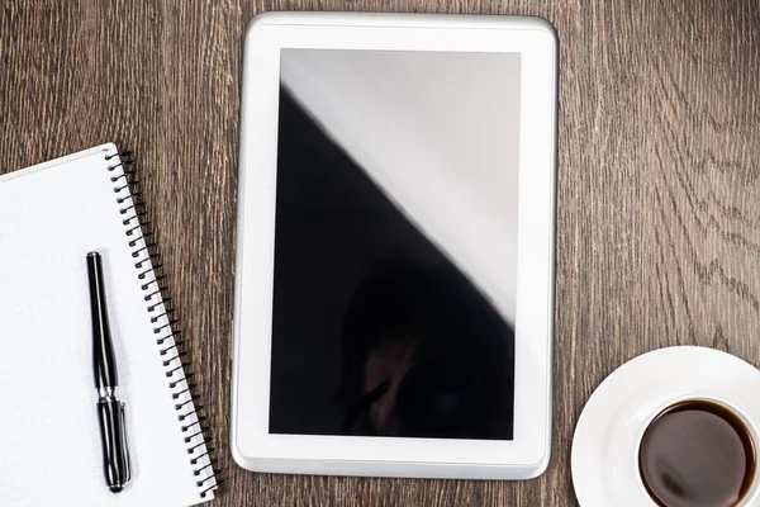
The pen clip seen at x=126, y=445 is at a depth of 24 inches.
From the lens, the black pen seen at x=108, y=384 is about 24 inches away.
Measured point to point, the pen barrel seen at x=100, y=327 and the pen clip seen at x=126, y=445 are 3 inches apart.
